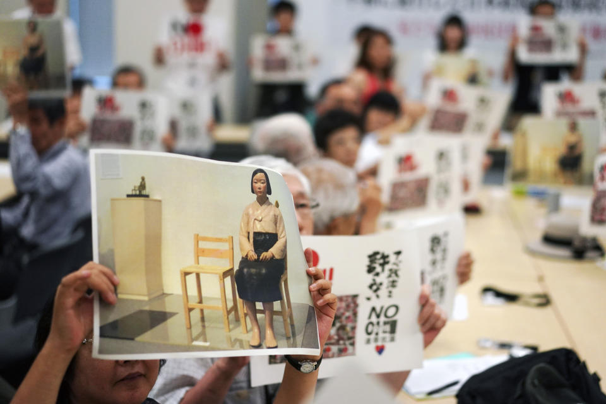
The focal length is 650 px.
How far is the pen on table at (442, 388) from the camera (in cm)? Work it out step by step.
Edge pixels: (426, 395), (460, 381)
Real size: about 9.2 cm
Size in pixels = sqrt((460 - 426)^2 + (395 - 381)^2) = 37 px
Distance from the camera = focal length * real size / size in pixels = 650 * 9.2 / 37 = 161.6 cm
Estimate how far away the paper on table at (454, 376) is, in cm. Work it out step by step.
Edge pixels: (408, 376), (508, 358)
Real size: about 26.8 cm
Size in pixels = sqrt((508 - 408)^2 + (376 - 358)^2) = 102 px
Distance from the camera = focal length * real size / size in pixels = 650 * 26.8 / 102 = 170.8 cm
